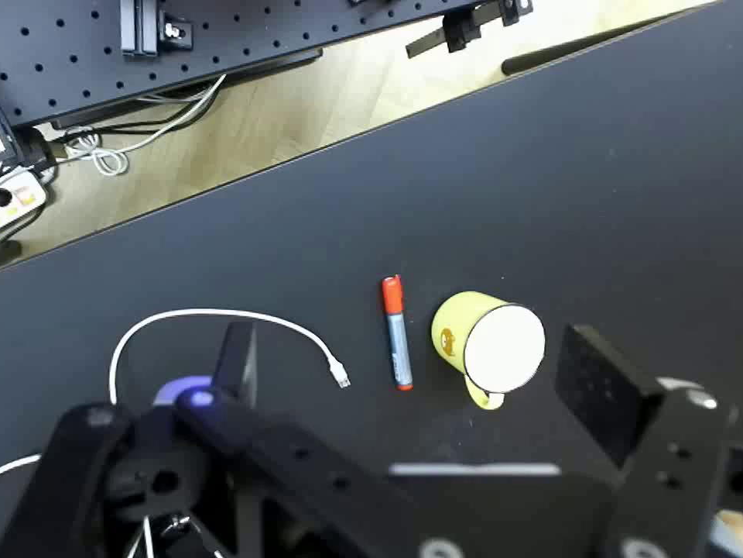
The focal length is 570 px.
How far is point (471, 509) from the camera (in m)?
0.09
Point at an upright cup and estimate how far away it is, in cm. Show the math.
Location: (464, 318)
Opposite edges: (450, 298), (526, 381)
Span in the image = √((526 − 450)² + (381 − 298)²) = 113 px
Real span ≈ 11.8 cm
Distance from the camera = focal length × real span ÷ span in the image = 570 × 11.8 ÷ 113 = 59.5 cm
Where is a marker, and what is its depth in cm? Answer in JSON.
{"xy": [398, 333], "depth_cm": 62.5}
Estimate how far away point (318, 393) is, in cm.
63.0
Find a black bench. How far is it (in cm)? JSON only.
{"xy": [302, 240], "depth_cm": 58.6}
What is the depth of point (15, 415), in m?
0.55
